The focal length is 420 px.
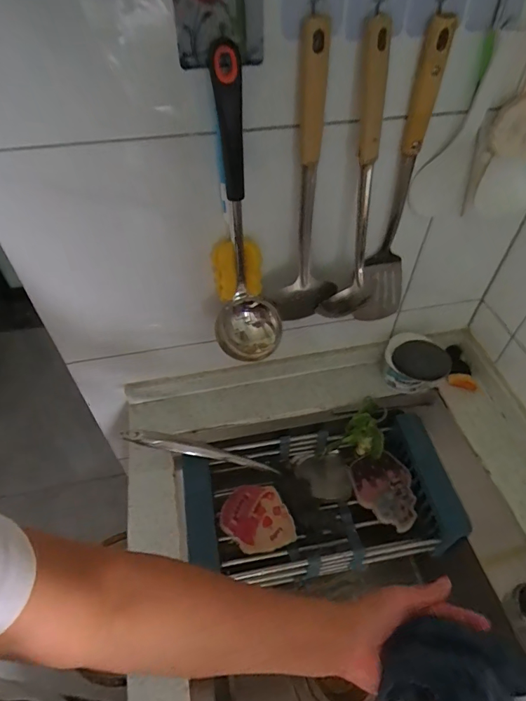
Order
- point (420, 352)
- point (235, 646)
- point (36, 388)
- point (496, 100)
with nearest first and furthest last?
point (235, 646)
point (496, 100)
point (420, 352)
point (36, 388)

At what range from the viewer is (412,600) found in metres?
0.38

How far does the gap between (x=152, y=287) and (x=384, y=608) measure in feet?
1.43

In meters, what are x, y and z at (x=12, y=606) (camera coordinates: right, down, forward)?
(-0.142, 0.144, 0.237)

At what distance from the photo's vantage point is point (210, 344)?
0.65 metres

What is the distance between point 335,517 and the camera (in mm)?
645

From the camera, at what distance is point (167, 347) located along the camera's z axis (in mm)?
633

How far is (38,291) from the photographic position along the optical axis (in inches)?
20.13

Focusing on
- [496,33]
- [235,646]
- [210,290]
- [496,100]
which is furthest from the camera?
[210,290]

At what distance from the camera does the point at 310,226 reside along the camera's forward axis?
1.666 feet

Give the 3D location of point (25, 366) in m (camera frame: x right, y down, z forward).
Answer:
(-0.998, 0.069, 1.761)

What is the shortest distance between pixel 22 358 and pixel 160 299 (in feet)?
4.90

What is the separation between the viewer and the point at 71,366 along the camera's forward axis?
0.62 metres

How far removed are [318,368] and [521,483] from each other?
1.141 feet

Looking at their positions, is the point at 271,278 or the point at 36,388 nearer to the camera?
the point at 271,278

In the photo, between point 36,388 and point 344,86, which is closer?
point 344,86

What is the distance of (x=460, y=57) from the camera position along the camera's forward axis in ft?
1.34

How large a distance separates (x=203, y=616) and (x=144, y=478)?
1.018ft

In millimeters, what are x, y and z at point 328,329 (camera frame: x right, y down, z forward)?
(107, -34, 681)

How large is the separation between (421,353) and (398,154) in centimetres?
29.3

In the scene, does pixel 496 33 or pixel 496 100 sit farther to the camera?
pixel 496 100

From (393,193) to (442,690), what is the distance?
49.5 cm

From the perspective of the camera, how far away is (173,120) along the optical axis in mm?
379
